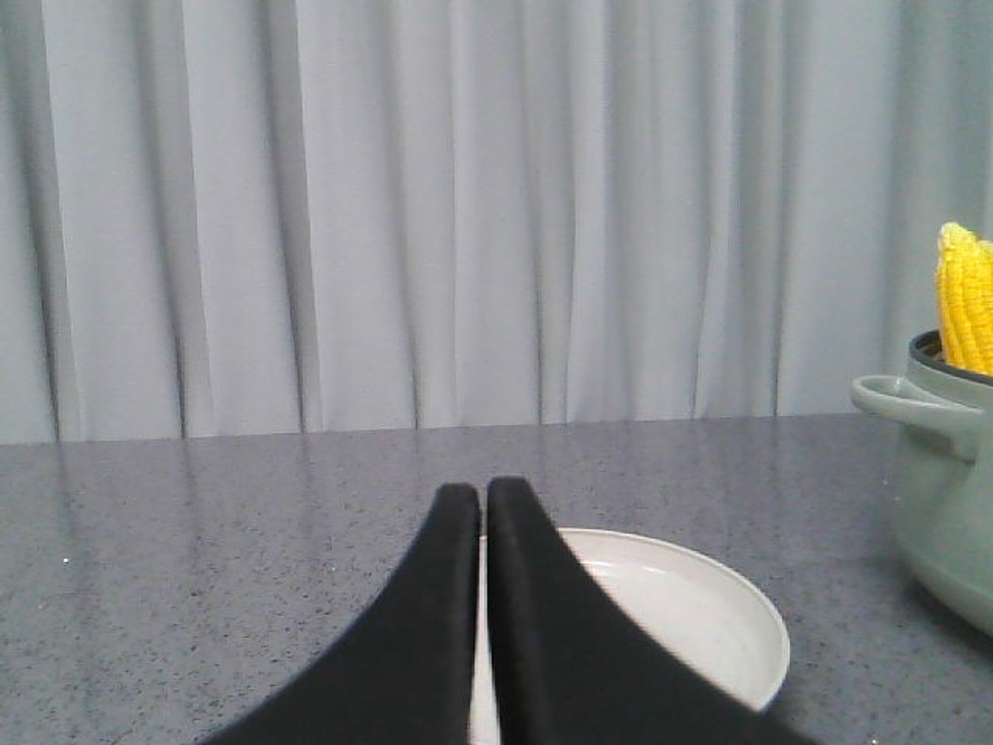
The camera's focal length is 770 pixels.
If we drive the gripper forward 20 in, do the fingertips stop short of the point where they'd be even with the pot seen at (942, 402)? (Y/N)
N.
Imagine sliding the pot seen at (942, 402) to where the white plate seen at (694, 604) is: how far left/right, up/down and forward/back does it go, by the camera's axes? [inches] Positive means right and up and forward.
(-4.3, -4.2, 1.2)
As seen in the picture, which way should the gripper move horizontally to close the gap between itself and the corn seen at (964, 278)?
right
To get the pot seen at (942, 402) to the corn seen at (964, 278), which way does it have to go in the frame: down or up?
up
